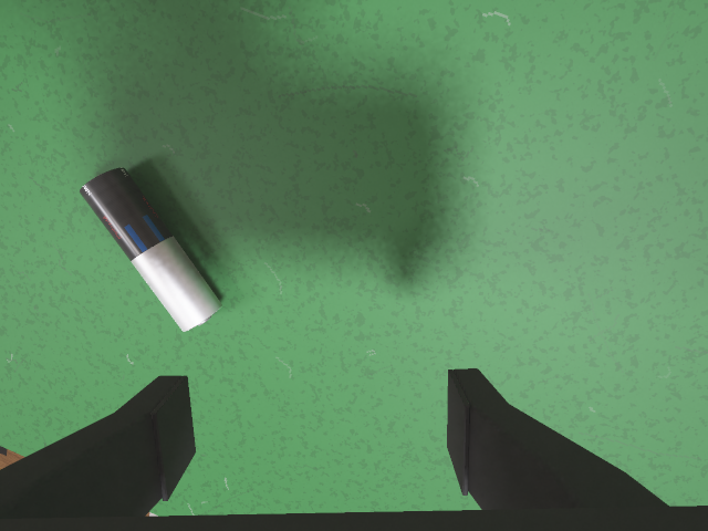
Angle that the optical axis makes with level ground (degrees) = 68
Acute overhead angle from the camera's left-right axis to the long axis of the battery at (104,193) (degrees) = 58
